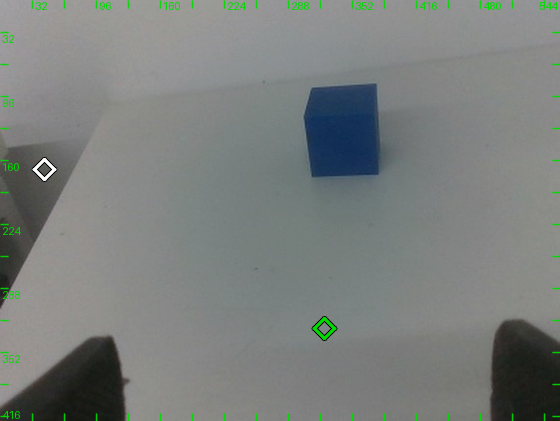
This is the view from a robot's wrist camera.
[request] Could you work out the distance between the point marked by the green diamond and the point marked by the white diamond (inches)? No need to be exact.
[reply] 18
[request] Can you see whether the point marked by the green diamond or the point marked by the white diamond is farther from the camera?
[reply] point marked by the white diamond
